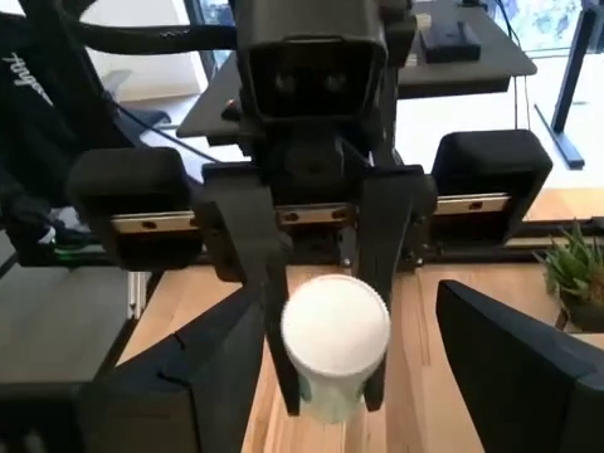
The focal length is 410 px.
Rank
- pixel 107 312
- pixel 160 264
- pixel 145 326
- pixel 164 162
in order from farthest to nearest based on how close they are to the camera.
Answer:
pixel 107 312 > pixel 145 326 > pixel 160 264 > pixel 164 162

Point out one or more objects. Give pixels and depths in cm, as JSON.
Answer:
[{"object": "white cap", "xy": [336, 324], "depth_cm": 9.2}]

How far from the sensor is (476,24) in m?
0.994

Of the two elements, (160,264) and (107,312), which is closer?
(160,264)

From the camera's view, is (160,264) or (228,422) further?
(160,264)

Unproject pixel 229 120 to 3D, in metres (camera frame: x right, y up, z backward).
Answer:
(-0.164, 0.242, -0.934)

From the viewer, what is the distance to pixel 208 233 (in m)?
0.155

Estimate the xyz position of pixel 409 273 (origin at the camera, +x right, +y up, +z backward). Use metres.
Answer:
(0.161, -0.070, -0.603)

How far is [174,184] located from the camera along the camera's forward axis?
14.5 cm

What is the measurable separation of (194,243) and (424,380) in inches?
15.76

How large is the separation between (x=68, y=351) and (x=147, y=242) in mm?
1754

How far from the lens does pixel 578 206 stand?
65.3 centimetres

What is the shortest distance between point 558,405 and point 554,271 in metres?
0.491

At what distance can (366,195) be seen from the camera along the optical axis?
0.481 feet

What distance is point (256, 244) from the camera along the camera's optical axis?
0.142 m

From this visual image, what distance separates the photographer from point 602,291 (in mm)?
434

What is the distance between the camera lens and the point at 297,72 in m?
0.131

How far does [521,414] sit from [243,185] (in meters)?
0.110
